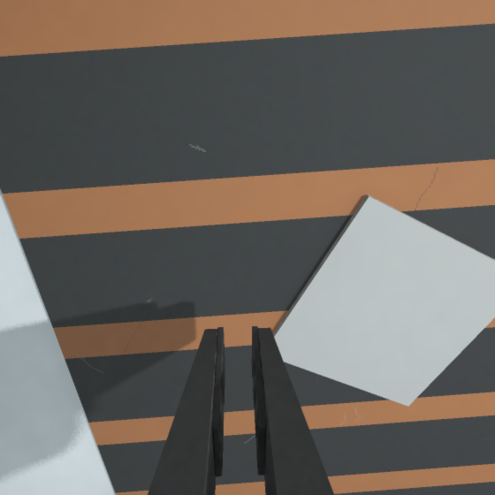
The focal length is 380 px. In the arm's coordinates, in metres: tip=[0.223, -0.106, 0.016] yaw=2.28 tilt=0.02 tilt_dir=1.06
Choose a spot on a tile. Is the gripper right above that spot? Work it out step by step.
Tile: pixel (389, 305)
Where the gripper would land: (236, 295)
Error right in the image ≈ 0.054 m
Error up in the image ≈ -0.004 m
Image right, in the arm's axes = (cos(yaw), sin(yaw)) = (cos(2.28), sin(2.28)) = (-0.651, 0.759)
Image up, in the arm's axes = (-sin(yaw), cos(yaw)) = (-0.759, -0.651)
Move = error right × image right + error up × image up = 0.054 × (-0.651, 0.759) + (-0.004) × (-0.759, -0.651) = (-0.032, 0.044) m
New position = tip + move = (0.223, -0.106) + (-0.032, 0.044) = (0.191, -0.062) m
Length of the move = √((-0.032)² + 0.044²) = 0.054 m
Lined up (within 0.02 m)? 0.054 ≥ 0.02, so no
